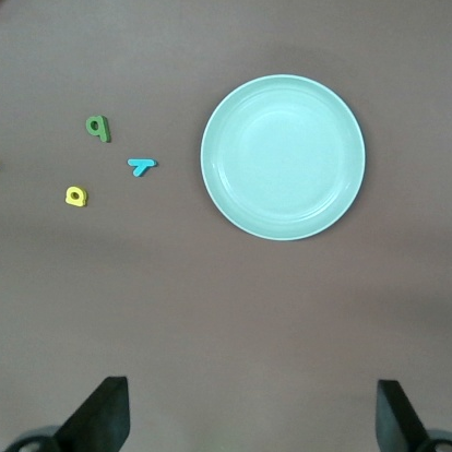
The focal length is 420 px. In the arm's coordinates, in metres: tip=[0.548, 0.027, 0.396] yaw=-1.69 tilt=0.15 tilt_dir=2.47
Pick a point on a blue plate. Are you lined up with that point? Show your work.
Blue plate: pixel (283, 143)
Spot straight below the gripper: (297, 207)
Offset right in the picture ≈ -0.018 m
Offset up in the picture ≈ 0.079 m
Picture right, in the arm's axes = (cos(yaw), sin(yaw)) = (cos(-1.69), sin(-1.69)) = (-0.119, -0.993)
Picture up, in the arm's axes = (-sin(yaw), cos(yaw)) = (0.993, -0.119)
Move = offset right * picture right + offset up * picture up = -0.018 * (-0.119, -0.993) + 0.079 * (0.993, -0.119) = (0.081, 0.008) m
Goal = tip + move = (0.548, 0.027) + (0.081, 0.008) = (0.629, 0.035) m
Length of the move = sqrt(0.081^2 + 0.008^2) = 0.081 m
Lined up (within 0.02 m)? 0.081 >= 0.02, so no
